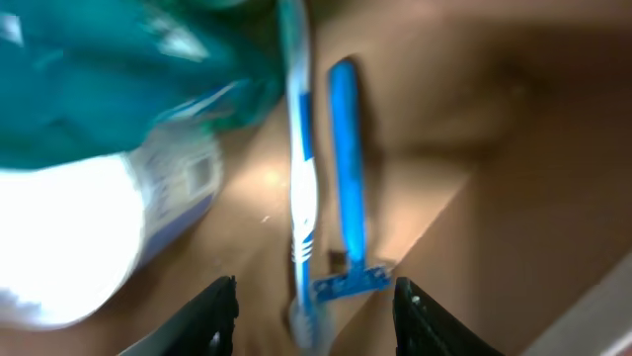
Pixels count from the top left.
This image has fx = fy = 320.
Q: Using pixel coordinates with the origin at the top-left corner, does the blurred teal-and-white bottle at (110, 188) have a larger x value than the blue-and-white toothbrush at (301, 188)?
A) no
B) yes
A: A
Q: Would it be wrong to deny that the blue-and-white toothbrush at (301, 188) is to the right of the blurred teal-and-white bottle at (110, 188), from the camera's perspective?
A) yes
B) no
A: A
Q: Moving the blurred teal-and-white bottle at (110, 188) and the blue-and-white toothbrush at (301, 188) only sideways so that one eclipses the other as seen from the camera, which does the eclipsing, the blurred teal-and-white bottle at (110, 188) or the blue-and-white toothbrush at (301, 188)?
A) the blue-and-white toothbrush
B) the blurred teal-and-white bottle
A: B
